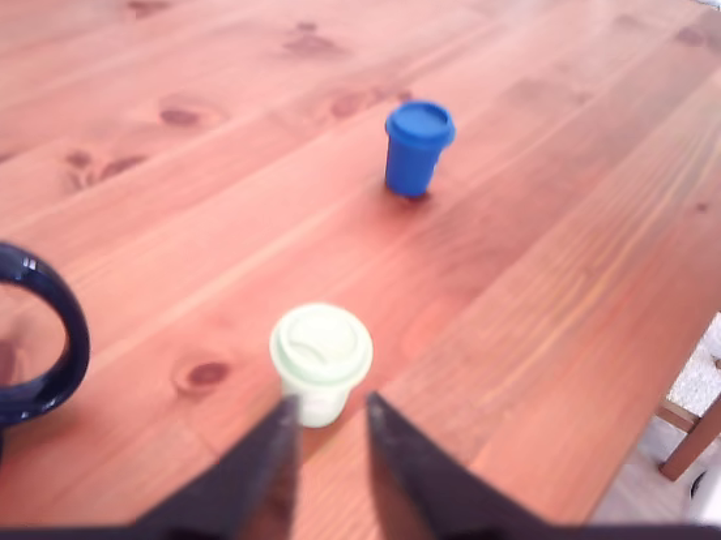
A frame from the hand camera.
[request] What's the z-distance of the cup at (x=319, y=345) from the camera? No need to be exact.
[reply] It's 21 centimeters away.
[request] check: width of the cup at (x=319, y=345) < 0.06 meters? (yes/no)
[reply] yes
